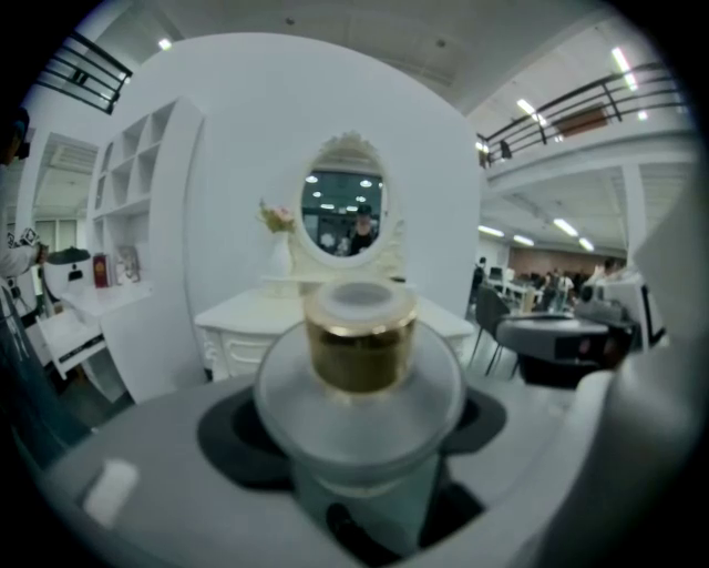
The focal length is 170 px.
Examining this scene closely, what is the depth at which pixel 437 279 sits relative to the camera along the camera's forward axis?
0.941m

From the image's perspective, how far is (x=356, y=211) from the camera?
2.697 ft

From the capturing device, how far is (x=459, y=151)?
809mm

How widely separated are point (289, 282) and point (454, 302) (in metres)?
0.997

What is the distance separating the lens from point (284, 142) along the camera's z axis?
70.0 cm

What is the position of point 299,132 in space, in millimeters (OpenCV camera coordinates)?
(-301, -822, 696)

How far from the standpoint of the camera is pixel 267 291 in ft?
2.299

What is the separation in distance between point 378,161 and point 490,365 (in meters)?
1.691

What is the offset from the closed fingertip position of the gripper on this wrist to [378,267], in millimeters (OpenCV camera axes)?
(111, -137, 739)

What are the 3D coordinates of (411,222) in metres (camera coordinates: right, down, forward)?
(0.303, -0.333, 0.845)

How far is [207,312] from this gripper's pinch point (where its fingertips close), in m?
0.654

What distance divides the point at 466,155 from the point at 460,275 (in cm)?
81.6

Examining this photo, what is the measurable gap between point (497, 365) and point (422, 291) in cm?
148.0

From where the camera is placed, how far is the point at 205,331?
425 mm

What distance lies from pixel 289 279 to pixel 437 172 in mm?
998

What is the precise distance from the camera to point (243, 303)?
1.978ft

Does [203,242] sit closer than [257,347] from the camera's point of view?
No

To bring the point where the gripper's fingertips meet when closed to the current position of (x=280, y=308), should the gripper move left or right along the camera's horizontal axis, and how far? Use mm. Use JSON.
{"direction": "left", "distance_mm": 287}

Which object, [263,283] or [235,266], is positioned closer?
[263,283]

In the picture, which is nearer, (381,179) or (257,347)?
(257,347)

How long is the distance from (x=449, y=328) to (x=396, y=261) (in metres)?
0.438

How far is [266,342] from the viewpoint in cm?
43.9

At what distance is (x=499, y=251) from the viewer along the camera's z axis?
3757 mm

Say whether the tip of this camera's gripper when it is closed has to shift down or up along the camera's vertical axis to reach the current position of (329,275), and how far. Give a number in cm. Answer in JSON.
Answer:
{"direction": "up", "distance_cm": 9.6}

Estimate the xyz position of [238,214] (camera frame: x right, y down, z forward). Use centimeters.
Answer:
(-62.7, -37.5, 75.6)
